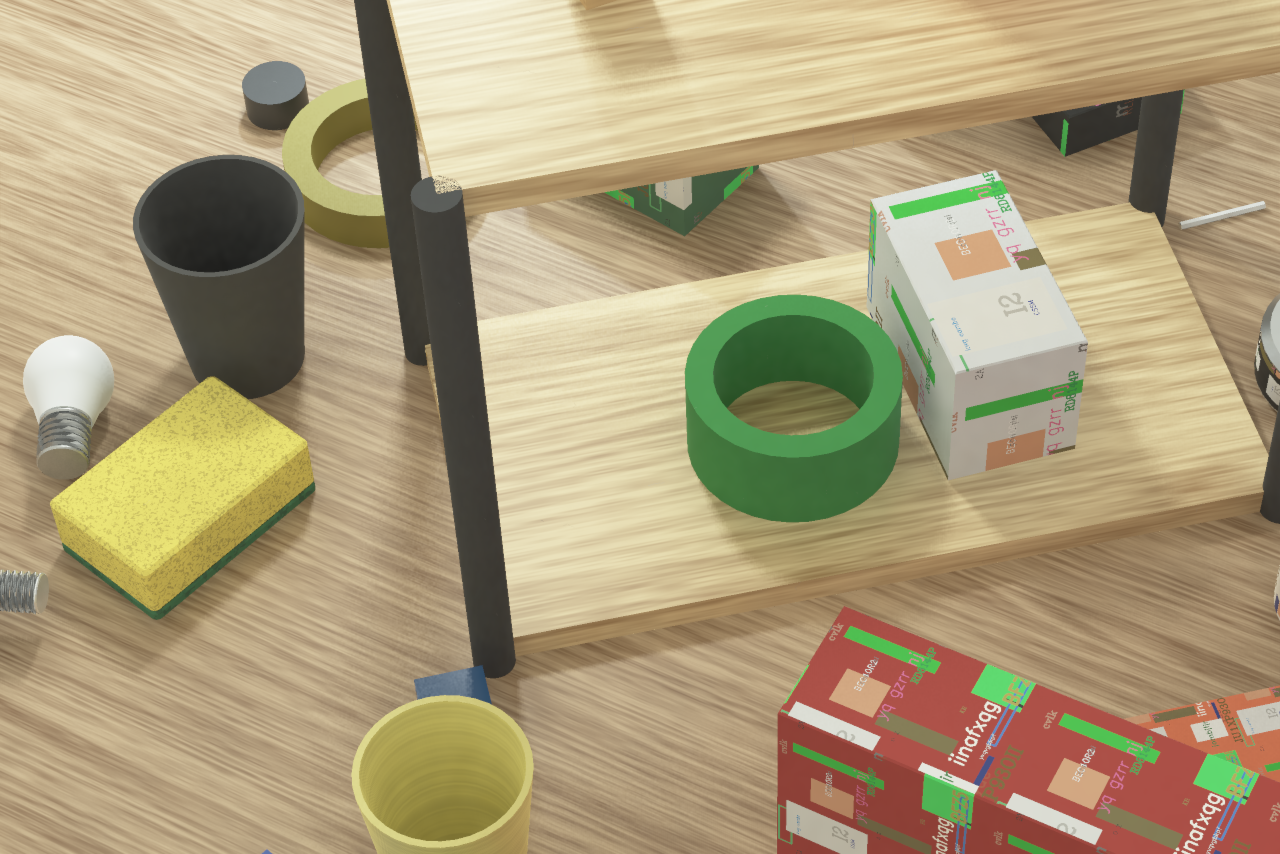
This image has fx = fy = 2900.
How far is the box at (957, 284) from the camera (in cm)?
140.1
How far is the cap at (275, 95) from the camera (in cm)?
166.3
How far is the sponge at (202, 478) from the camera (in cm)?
137.1
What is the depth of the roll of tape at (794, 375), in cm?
144.4
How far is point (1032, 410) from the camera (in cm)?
136.4
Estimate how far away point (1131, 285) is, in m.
1.465
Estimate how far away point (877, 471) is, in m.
1.373
